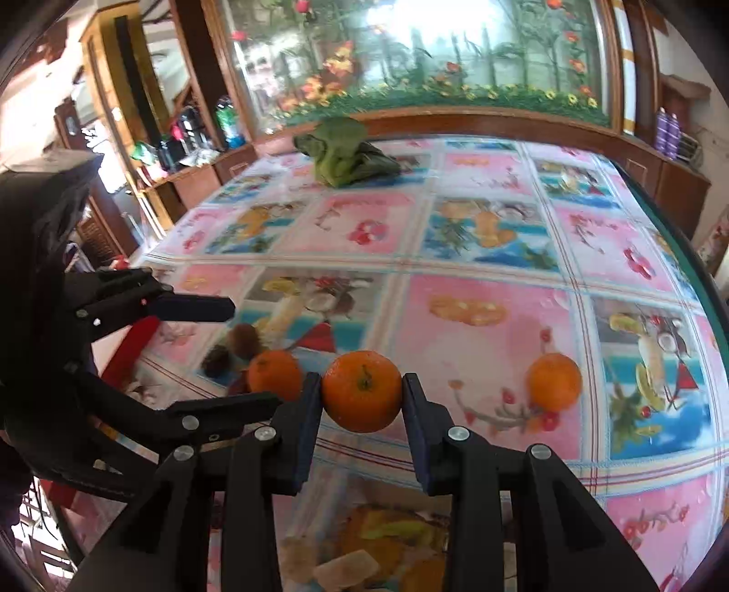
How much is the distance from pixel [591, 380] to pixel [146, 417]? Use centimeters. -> Roughly 22.7 cm in a straight line.
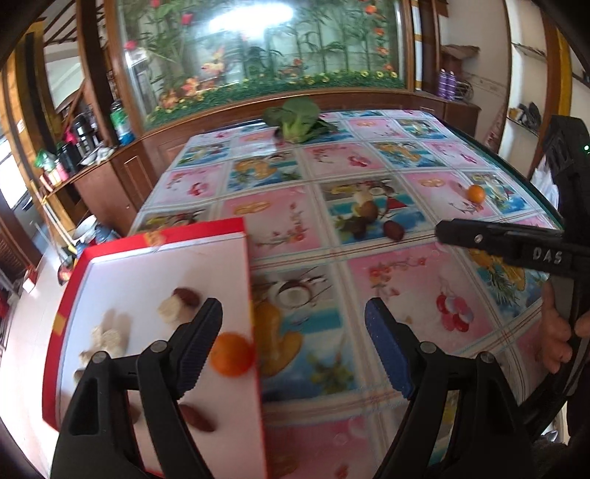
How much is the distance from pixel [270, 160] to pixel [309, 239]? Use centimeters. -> Roughly 23.1 cm in a straight line.
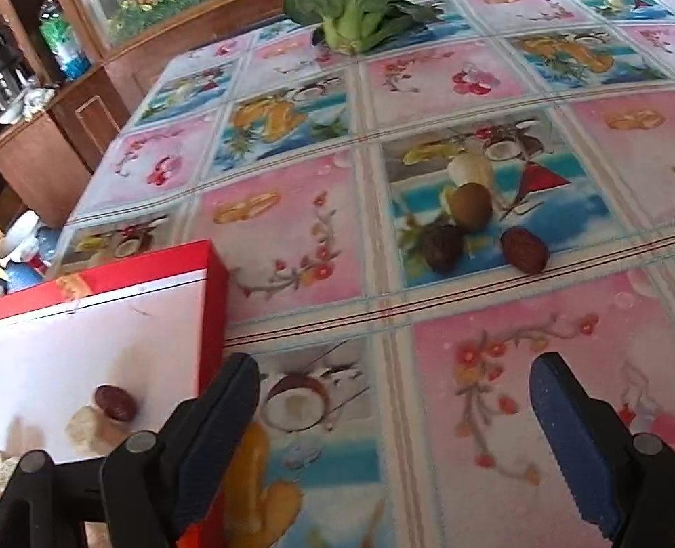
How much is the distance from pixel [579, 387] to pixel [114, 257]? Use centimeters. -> Roughly 32.4 cm in a straight line.
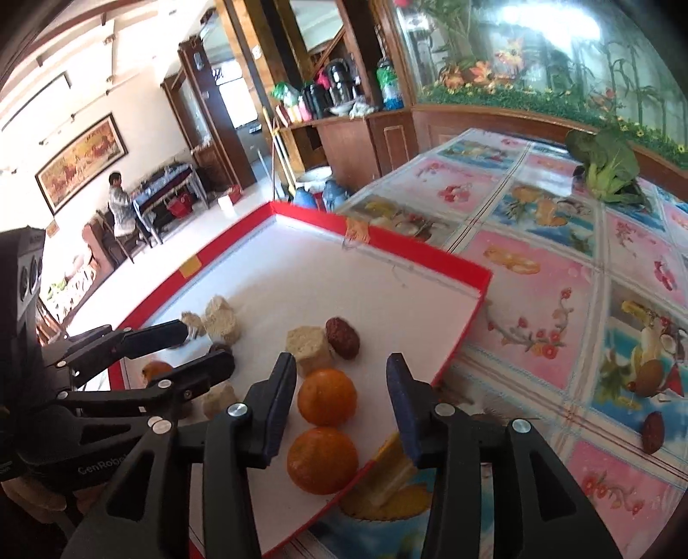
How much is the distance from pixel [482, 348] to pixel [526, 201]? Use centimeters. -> Roughly 22.0 cm in a straight line.
